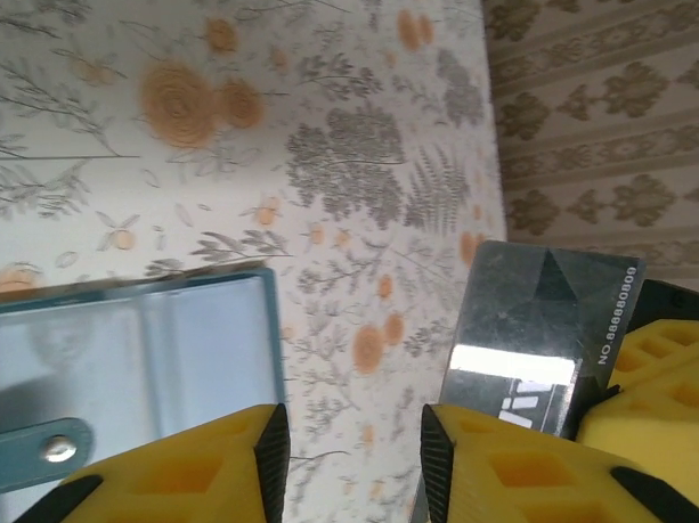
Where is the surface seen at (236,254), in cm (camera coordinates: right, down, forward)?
(-6.5, -0.4, 25.7)

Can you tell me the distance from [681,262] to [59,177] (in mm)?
649

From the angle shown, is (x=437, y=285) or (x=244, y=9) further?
(x=437, y=285)

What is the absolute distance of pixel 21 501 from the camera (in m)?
0.164

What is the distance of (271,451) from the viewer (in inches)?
3.09

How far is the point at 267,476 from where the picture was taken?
75mm

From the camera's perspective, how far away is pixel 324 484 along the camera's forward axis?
0.306 meters

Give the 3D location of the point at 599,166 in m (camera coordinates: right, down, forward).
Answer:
(0.334, -0.127, 0.592)

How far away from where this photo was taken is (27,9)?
18.0 centimetres

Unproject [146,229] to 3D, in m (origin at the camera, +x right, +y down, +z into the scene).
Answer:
(-0.099, -0.016, 0.216)

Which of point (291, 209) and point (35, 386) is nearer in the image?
point (35, 386)

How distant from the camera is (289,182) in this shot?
294 mm

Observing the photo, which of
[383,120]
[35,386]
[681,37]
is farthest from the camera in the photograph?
[681,37]

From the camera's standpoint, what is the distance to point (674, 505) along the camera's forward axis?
5.6 cm

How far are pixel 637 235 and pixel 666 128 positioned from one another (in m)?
0.134

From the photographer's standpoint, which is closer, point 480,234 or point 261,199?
point 261,199

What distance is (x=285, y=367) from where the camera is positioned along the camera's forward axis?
0.929 feet

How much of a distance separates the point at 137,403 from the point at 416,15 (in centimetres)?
43.0

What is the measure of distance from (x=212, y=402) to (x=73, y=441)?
77mm

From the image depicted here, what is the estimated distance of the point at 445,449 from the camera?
74mm

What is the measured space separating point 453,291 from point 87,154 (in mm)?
372

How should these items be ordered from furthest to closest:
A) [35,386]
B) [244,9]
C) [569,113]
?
[569,113]
[244,9]
[35,386]

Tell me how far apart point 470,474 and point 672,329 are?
0.412ft
